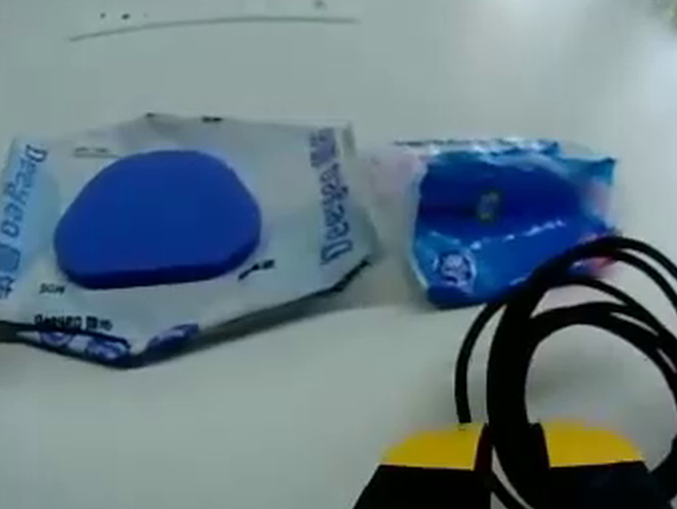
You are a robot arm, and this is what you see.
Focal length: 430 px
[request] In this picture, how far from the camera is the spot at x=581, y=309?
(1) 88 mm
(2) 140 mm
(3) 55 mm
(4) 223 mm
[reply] (2)
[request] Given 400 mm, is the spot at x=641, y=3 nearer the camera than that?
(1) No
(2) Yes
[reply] (1)
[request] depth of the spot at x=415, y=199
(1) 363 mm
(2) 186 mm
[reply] (2)
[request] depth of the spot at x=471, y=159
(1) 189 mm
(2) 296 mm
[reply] (1)
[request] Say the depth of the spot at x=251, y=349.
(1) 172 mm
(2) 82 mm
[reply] (1)
